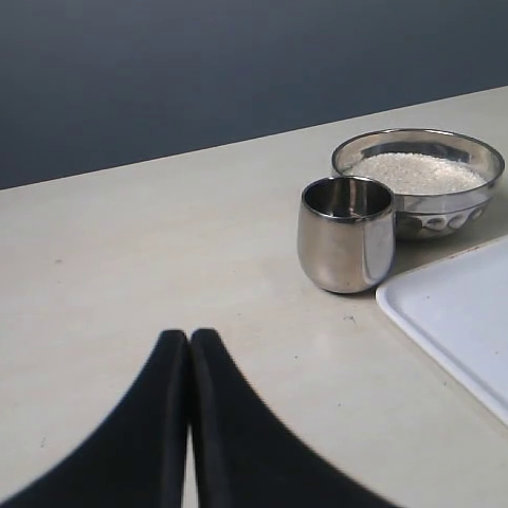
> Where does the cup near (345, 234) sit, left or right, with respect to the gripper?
Right
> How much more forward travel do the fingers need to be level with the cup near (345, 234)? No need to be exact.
Roughly 27cm
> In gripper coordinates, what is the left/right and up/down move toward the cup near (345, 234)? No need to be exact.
12cm to the right, then 7cm down
